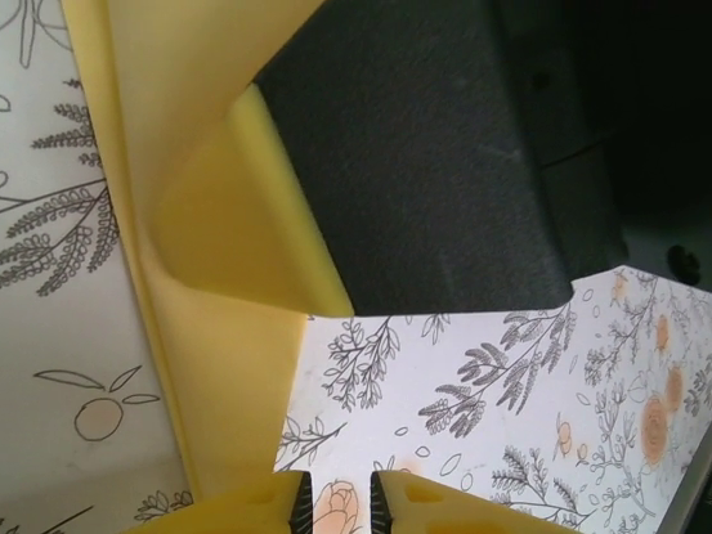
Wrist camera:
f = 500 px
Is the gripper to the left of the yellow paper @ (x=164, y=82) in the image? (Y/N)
N

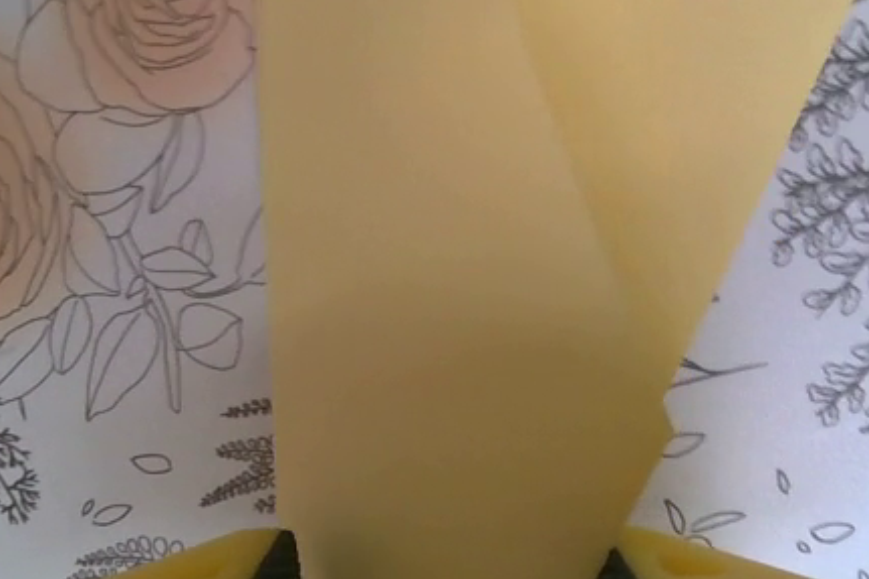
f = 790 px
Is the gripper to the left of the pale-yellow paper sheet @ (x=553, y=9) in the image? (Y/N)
Y

